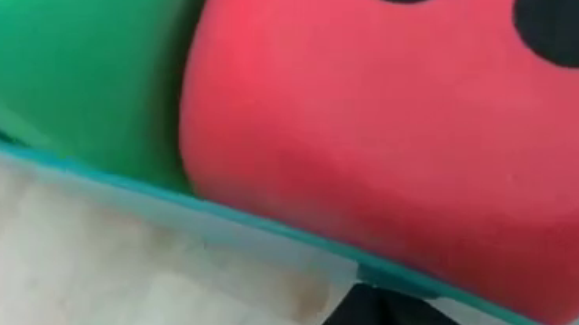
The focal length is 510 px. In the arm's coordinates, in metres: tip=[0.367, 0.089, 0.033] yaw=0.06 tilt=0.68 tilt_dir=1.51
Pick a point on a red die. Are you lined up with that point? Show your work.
Red die: at (455, 129)
Spot straight below the gripper: (380, 299)
Error right in the picture: about 0.004 m
Error up in the picture: about 0.020 m
Picture right, in the arm's axes = (cos(yaw), sin(yaw)) = (cos(0.06), sin(0.06)) = (0.998, 0.060)
Picture up, in the arm's axes = (-sin(yaw), cos(yaw)) = (-0.060, 0.998)
Move = error right * picture right + error up * picture up = 0.004 * (0.998, 0.060) + 0.020 * (-0.060, 0.998) = (0.003, 0.020) m
New position = tip + move = (0.367, 0.089) + (0.003, 0.020) = (0.370, 0.109) m
Length of the move = sqrt(0.003^2 + 0.020^2) = 0.02022 m
Lined up (within 0.02 m)? 0.02022 >= 0.02, so no
